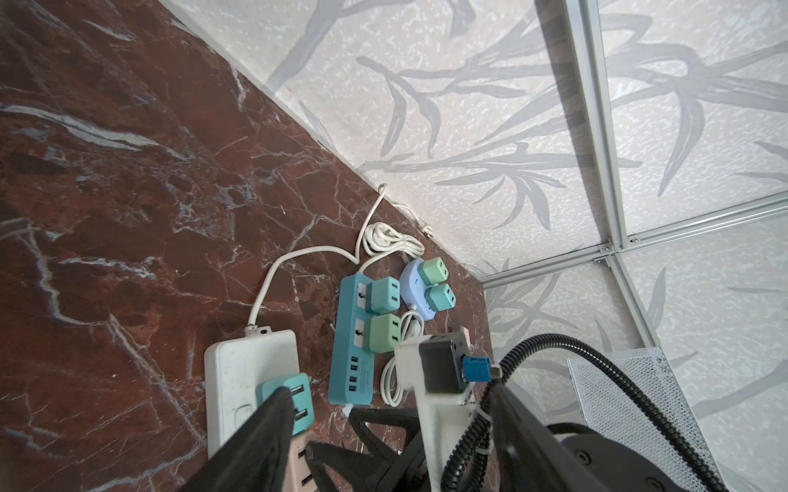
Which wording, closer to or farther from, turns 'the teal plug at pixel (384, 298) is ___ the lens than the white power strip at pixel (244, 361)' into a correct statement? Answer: farther from
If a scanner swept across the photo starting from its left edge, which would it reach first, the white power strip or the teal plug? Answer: the white power strip
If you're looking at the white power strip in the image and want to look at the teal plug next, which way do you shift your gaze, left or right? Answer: right
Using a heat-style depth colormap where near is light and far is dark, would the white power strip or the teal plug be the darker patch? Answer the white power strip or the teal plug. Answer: the teal plug
